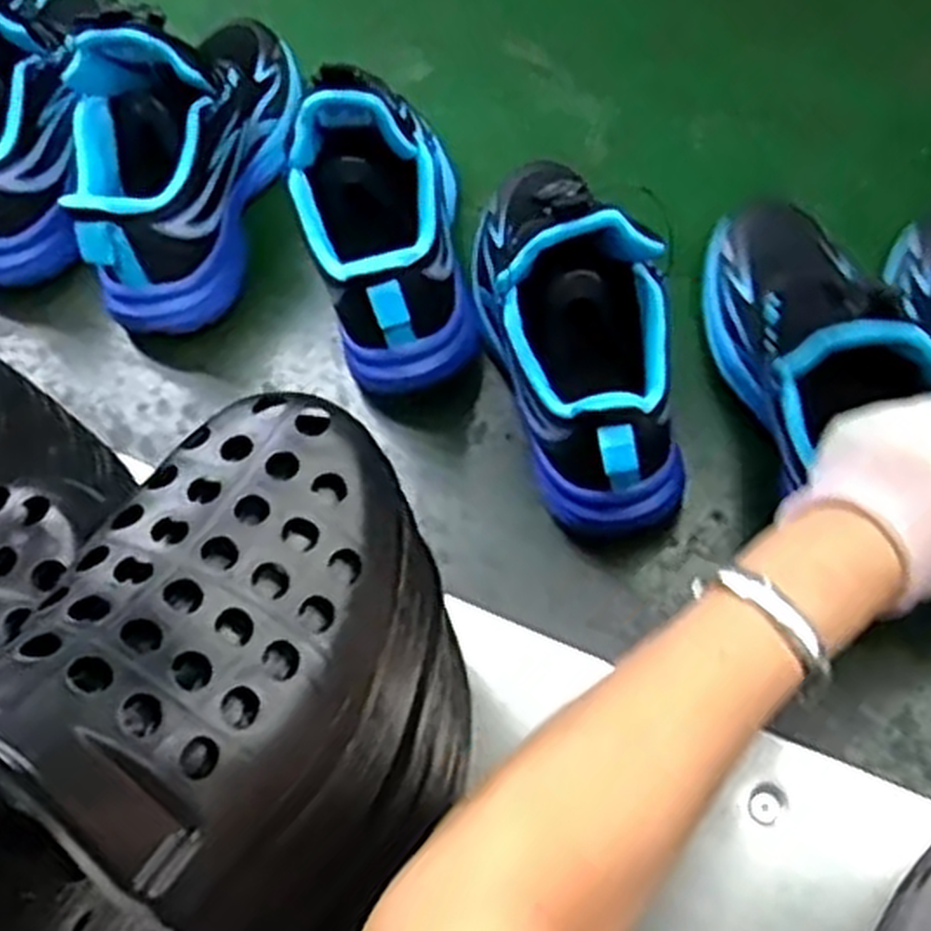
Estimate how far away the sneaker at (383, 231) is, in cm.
58.1
